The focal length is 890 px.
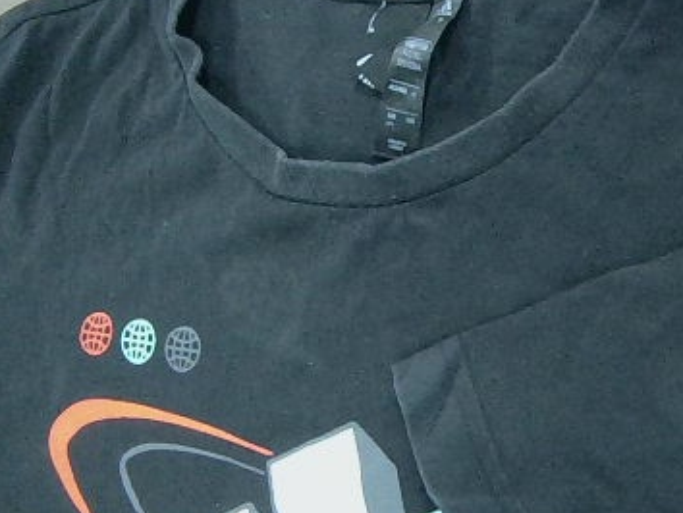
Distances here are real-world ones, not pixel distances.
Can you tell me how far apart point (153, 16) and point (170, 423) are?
0.169m

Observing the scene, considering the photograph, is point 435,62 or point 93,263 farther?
point 93,263

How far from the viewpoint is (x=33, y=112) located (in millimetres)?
413

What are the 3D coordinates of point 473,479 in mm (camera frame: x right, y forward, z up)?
(40, 270, -67)

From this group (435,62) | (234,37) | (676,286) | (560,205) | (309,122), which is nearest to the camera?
(676,286)

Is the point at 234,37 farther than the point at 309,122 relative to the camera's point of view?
Yes

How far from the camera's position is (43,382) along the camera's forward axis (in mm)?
385

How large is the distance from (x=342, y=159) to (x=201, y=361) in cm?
9.4

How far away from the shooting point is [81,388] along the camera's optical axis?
0.374 m

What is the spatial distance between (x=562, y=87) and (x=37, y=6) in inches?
10.25

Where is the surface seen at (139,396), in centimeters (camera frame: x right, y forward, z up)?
(-7.8, 35.9, -5.4)

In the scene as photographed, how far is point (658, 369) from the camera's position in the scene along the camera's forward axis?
0.255 metres

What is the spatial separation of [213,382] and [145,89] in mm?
128

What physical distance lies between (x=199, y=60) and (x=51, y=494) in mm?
184

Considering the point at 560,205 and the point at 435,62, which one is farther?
the point at 435,62

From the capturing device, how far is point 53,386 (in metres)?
0.383

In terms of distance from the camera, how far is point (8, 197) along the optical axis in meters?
0.413

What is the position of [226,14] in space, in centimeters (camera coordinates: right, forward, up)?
(-4.7, 36.5, 9.9)

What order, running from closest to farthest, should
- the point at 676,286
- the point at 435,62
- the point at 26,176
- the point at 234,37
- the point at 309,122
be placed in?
1. the point at 676,286
2. the point at 435,62
3. the point at 309,122
4. the point at 234,37
5. the point at 26,176

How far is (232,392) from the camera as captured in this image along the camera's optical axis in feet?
1.102

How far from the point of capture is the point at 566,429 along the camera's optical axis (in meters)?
0.266

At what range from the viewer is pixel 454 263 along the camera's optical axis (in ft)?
0.970

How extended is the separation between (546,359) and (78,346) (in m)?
0.202
